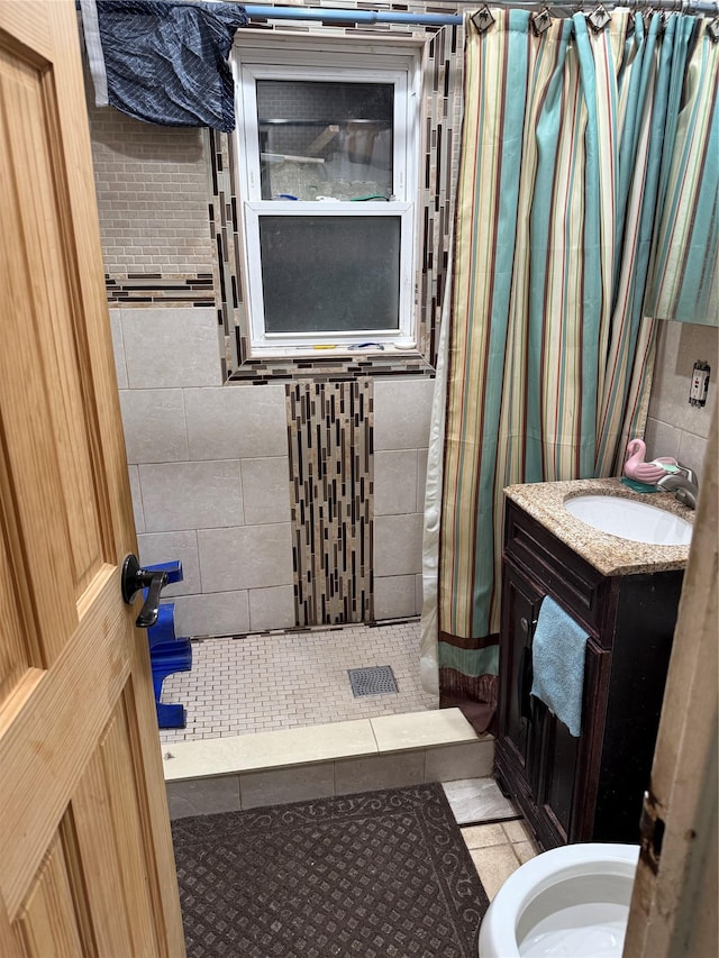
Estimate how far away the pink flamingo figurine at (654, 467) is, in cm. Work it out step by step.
Endpoints: (628, 442), (677, 472)
True span ~ 15.4 cm
Span in the image = sqrt((677 - 628)**2 + (472 - 442)**2) = 57 px
Focal length ~ 680 px
Depth = focal length * true span / span in the image = 680 * 15.4 / 57 = 183.7 cm
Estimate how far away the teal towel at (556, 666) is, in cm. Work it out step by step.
Endpoints: (545, 596), (577, 737)
True span ~ 32.7 cm
Span in the image = sqrt((577 - 545)**2 + (737 - 596)**2) = 145 px
Depth = focal length * true span / span in the image = 680 * 32.7 / 145 = 153.4 cm
